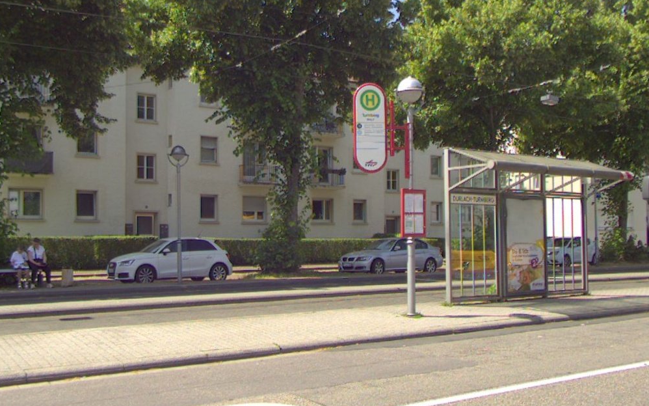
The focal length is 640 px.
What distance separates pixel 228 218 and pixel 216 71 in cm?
1318

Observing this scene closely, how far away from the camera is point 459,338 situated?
8.92 meters

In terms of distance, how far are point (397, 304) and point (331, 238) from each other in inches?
833

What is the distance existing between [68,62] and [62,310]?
30.3 ft

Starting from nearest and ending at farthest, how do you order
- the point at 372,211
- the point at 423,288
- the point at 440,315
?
the point at 440,315, the point at 423,288, the point at 372,211

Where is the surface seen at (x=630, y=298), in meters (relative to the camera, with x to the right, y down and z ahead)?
(5.72, 1.75, 13.05)

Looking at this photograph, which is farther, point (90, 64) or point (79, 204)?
point (79, 204)

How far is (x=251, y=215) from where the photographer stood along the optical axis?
34.7 metres

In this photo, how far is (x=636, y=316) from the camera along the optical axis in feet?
36.8

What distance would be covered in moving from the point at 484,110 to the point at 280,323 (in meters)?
21.1

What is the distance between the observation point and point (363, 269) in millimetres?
22985

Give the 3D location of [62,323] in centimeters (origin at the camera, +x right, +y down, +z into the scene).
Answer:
(-397, 175, 925)

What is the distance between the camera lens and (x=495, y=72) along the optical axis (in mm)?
24454

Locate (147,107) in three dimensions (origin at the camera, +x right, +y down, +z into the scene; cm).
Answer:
(-960, -497, 3389)

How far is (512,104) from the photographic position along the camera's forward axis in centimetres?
3008

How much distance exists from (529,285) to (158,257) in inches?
415

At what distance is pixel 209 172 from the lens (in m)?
32.9

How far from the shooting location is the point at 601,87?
1208 inches

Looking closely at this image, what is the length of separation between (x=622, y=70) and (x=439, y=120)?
12.8 meters

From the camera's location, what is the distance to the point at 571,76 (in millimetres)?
35054

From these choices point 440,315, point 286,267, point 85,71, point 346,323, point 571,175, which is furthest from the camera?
point 286,267

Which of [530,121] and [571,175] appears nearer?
[571,175]

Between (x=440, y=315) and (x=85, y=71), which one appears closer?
(x=440, y=315)
